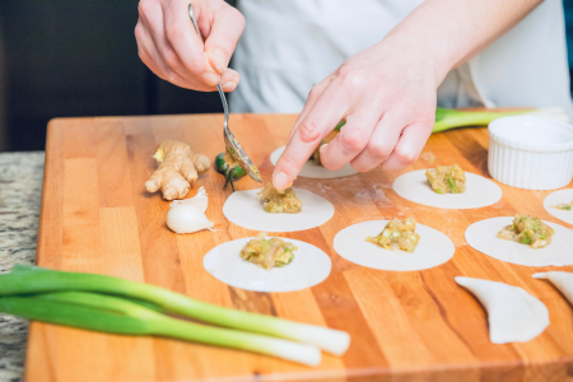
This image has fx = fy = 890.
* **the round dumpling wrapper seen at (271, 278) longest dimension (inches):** 3
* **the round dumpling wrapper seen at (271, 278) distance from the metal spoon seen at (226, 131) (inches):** 6
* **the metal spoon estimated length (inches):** 6
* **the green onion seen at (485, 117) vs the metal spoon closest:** metal spoon
